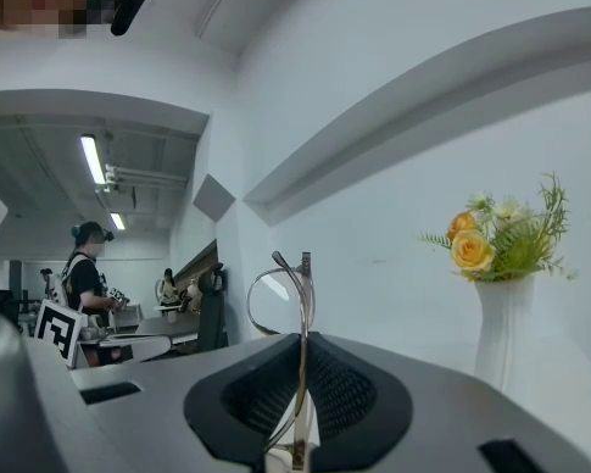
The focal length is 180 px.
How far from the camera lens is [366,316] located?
1.924 ft

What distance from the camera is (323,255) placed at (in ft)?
2.46

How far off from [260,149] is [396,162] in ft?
2.08

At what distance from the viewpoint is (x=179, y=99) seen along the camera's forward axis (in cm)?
99.5

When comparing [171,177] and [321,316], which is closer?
[321,316]

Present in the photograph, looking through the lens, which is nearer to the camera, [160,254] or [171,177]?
[171,177]

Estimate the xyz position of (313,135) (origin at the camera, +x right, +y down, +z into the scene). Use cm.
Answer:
(5.9, -34.4, 58.6)

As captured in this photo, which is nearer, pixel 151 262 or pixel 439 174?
pixel 439 174

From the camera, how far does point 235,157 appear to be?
104.7 centimetres

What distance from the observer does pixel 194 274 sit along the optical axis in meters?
2.64

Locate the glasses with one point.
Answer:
(305,289)

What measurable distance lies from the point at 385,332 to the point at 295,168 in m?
0.72

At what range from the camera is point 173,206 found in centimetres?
412.7

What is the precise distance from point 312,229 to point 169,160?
10.797 ft

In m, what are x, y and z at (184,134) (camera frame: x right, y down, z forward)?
(-1.682, -1.541, 2.396)

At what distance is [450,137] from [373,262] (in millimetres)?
457

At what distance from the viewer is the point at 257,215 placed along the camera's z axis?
104.3 centimetres

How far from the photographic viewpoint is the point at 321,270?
2.487 feet
